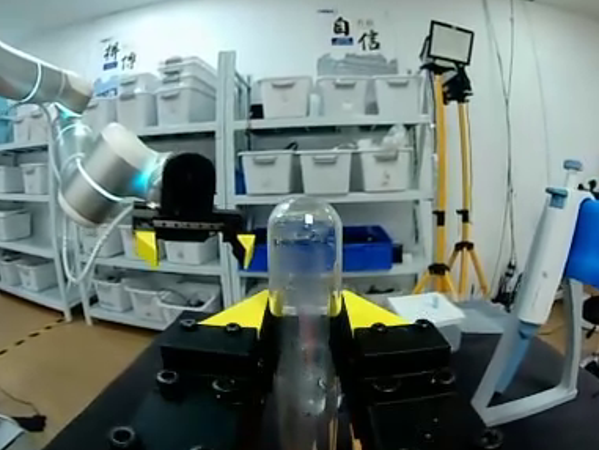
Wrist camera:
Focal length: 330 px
Judging by depth only, is the surface at (279, 115) nearer to the viewer than the surface at (101, 95)? Answer in JSON.
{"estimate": true}

Say the depth of the surface at (348, 235). Answer in meters. Answer in JSON.
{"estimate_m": 2.19}

Please report the distance between the lens and the surface at (412, 71). Answer in meters. Answer in JSON.
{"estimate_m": 2.13}

How far from the camera would you say the surface at (505, 47) is in meters? Answer in JSON.
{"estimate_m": 2.03}

